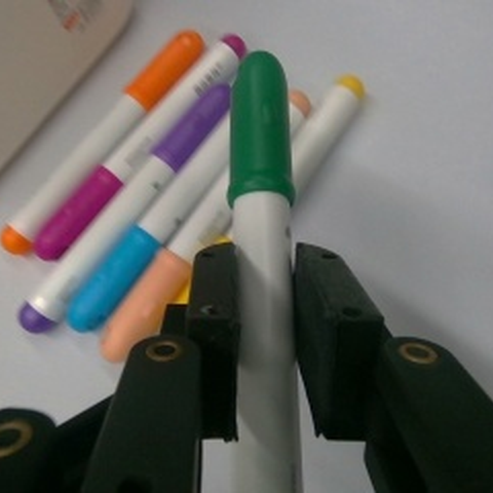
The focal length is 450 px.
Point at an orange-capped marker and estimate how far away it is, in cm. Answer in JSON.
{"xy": [157, 77], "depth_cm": 21.3}
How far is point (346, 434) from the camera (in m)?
0.076
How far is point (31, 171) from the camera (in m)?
0.225
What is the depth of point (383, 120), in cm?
19.6
